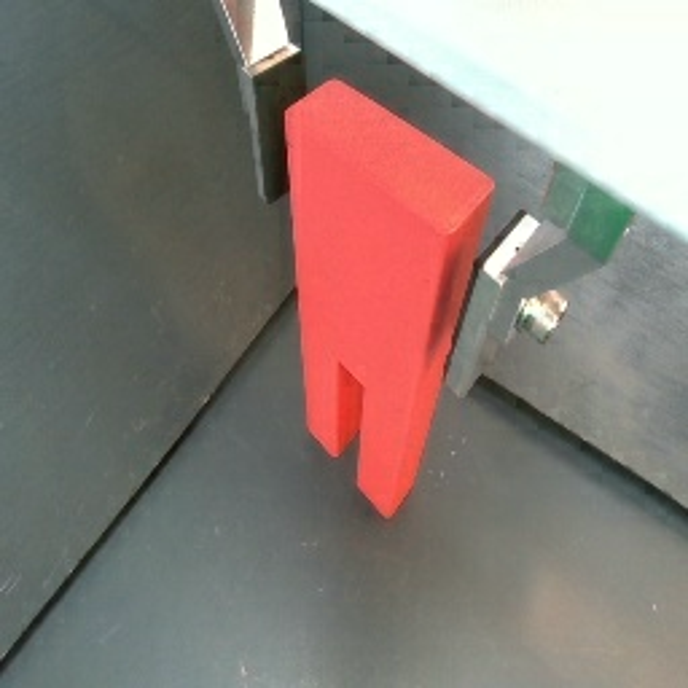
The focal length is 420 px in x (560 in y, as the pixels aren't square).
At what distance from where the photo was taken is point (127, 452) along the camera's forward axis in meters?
0.221

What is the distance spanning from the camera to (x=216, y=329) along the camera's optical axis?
0.832 feet

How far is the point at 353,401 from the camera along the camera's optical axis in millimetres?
222

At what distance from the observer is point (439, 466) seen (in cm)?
24.1

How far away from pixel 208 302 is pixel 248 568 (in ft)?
0.380

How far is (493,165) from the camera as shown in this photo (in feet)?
0.819

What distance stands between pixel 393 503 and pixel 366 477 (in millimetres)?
17

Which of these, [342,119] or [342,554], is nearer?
[342,119]

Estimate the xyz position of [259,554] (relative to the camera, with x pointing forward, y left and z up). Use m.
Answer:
(0.217, 0.040, -0.081)

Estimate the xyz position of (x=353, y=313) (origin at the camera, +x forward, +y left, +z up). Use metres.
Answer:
(0.155, -0.006, 0.009)

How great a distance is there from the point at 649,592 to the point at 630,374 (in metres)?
0.083

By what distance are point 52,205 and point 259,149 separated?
0.121 m

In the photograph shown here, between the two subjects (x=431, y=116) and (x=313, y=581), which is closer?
(x=313, y=581)

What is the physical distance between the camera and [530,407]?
0.259 m

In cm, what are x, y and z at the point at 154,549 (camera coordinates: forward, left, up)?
(21.7, 9.4, -7.9)

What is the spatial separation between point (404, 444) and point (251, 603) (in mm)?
100

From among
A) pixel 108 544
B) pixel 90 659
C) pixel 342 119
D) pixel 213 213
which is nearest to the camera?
pixel 342 119

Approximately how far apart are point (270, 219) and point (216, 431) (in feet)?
0.358

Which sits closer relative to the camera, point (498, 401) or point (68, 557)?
point (68, 557)

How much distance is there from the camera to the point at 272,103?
14.7 centimetres

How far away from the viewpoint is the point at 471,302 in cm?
11.3

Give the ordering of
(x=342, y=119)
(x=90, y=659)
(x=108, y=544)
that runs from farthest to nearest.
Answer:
1. (x=108, y=544)
2. (x=90, y=659)
3. (x=342, y=119)

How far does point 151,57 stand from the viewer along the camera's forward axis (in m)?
0.235
